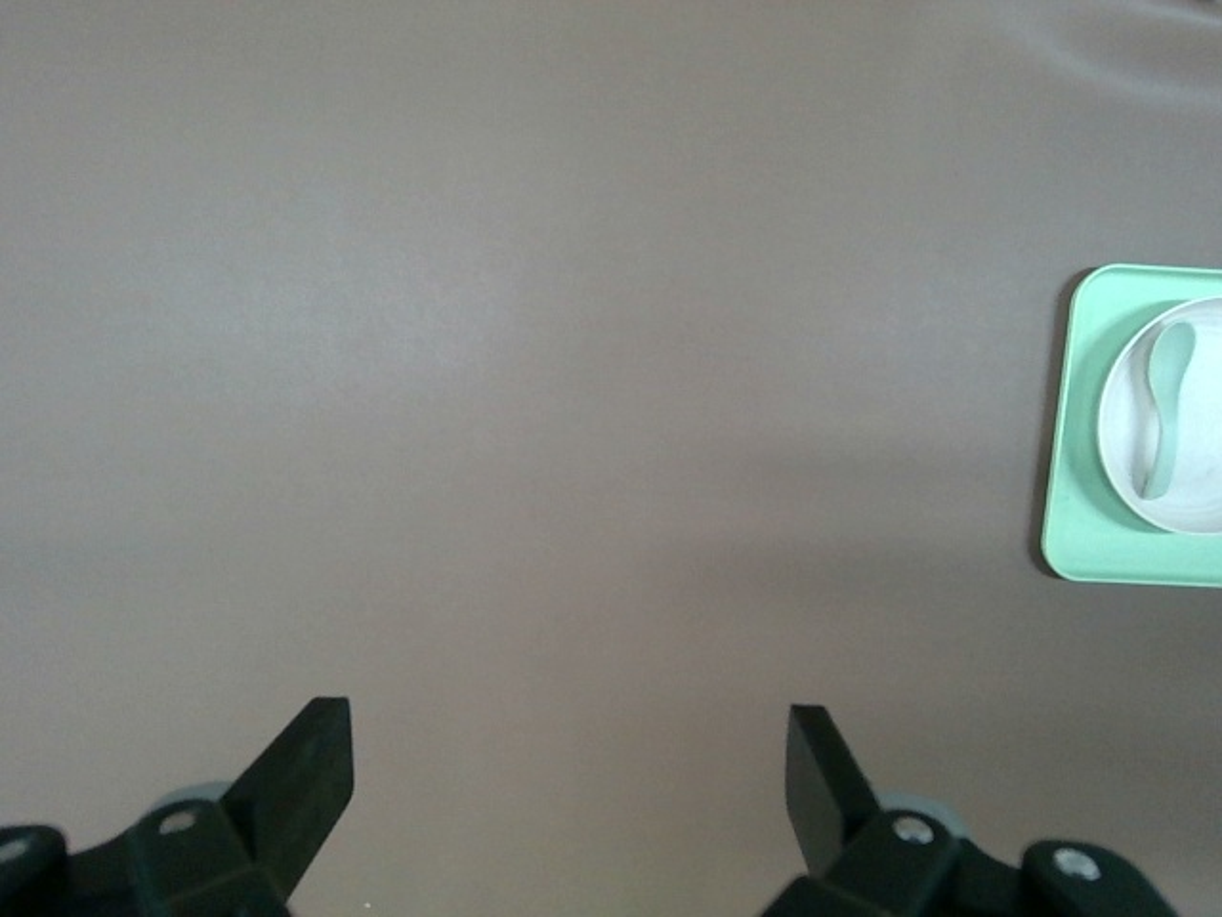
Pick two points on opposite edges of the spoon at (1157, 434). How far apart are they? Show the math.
Real size ≈ 14.7 cm
Endpoints: (1147, 499), (1176, 322)
Size in pixels = √((1176 − 1147)² + (499 − 322)²) = 179 px
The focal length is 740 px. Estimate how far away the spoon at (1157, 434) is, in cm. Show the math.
Distance from the camera = focal length × real size ÷ size in pixels = 740 × 14.7 ÷ 179 = 60.8 cm
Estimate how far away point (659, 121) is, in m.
0.587
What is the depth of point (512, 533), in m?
0.620
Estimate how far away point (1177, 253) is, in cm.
61.1
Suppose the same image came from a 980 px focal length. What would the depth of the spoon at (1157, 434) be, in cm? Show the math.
Distance from the camera = focal length × real size ÷ size in pixels = 980 × 14.7 ÷ 179 = 80.5 cm
